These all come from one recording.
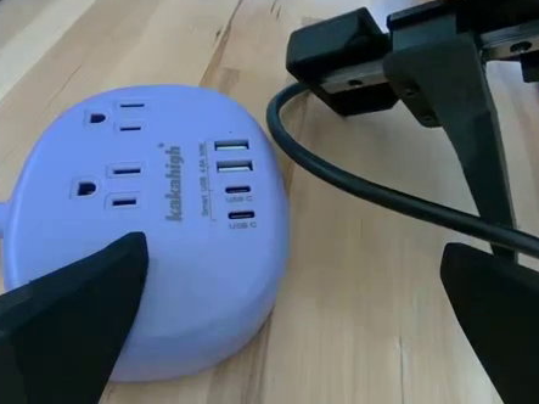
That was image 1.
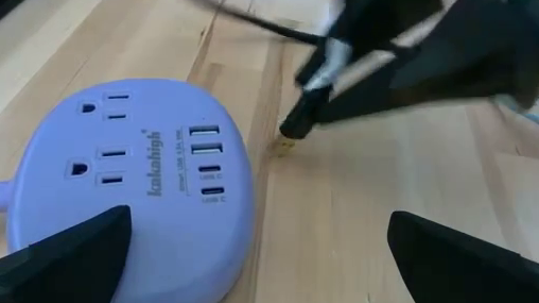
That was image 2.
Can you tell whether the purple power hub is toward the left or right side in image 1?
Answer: left
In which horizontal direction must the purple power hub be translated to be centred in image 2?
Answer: right
